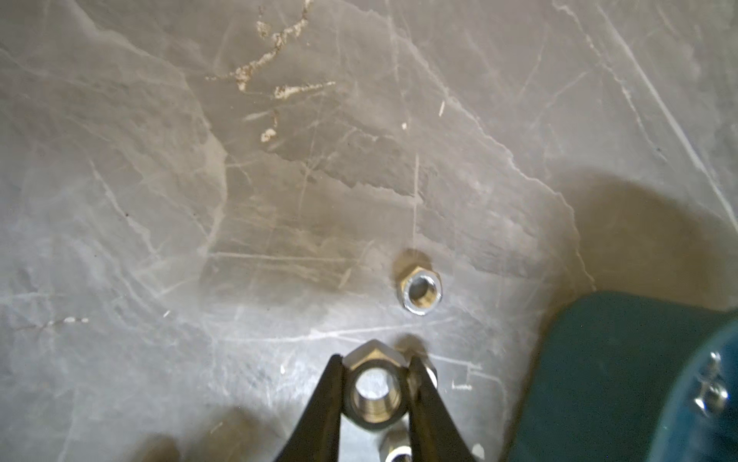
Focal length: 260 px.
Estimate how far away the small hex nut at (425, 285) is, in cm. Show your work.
True span: about 2.3 cm
Edge pixels: (403, 305), (438, 275)
Span in the image = sqrt((438 - 403)^2 + (305 - 275)^2) = 46 px
Distance = focal length * true span / span in the image = 260 * 2.3 / 46 = 13.0 cm
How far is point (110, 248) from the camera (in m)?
0.116
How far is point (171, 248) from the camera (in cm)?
12.0
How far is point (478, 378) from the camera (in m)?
0.149
